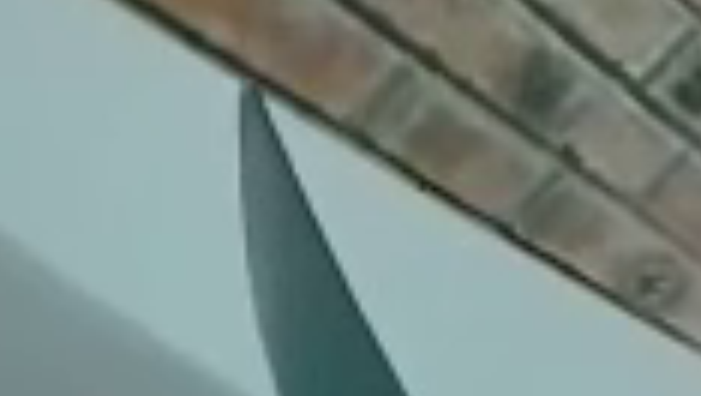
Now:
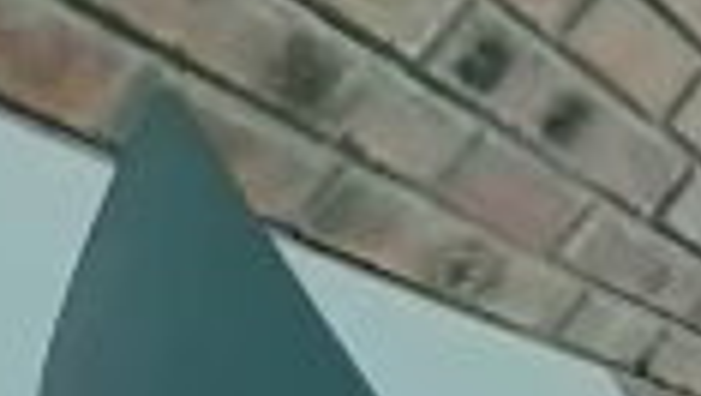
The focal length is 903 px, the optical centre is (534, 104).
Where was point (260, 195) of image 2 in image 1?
[476, 192]
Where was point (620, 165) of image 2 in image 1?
out of view
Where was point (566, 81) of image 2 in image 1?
out of view
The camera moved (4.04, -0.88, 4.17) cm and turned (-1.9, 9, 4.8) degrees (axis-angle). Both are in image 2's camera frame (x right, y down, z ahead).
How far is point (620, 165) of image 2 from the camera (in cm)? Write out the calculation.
Match in image 1: out of view, so can't triangulate
Depth ≈ 61.1 cm
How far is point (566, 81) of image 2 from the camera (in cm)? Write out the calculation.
Match in image 1: out of view, so can't triangulate
Depth ≈ 55.0 cm
